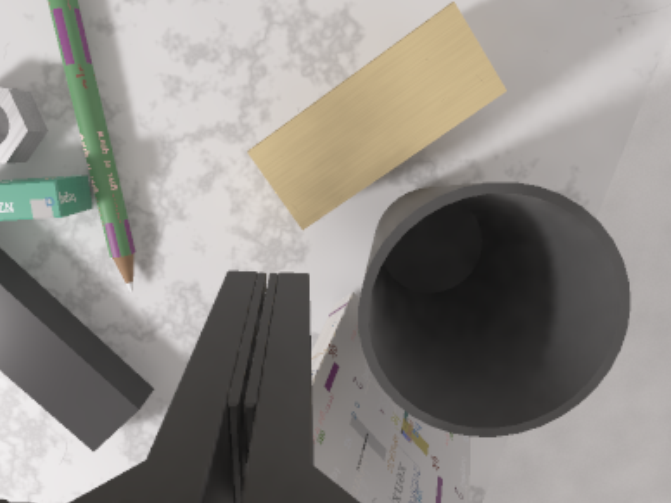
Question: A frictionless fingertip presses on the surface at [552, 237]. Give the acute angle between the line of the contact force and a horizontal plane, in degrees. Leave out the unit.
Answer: 6

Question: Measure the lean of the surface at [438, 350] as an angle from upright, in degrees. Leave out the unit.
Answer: 6

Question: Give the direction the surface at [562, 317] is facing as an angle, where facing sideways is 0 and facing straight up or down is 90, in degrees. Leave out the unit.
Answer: 6

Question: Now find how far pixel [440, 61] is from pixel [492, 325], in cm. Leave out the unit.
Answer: 10.2

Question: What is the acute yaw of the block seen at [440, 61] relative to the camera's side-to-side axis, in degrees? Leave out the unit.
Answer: 34

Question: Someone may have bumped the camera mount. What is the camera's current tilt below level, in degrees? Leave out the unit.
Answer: 78

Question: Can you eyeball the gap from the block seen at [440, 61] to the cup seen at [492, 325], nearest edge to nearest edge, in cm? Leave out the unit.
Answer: 1.3

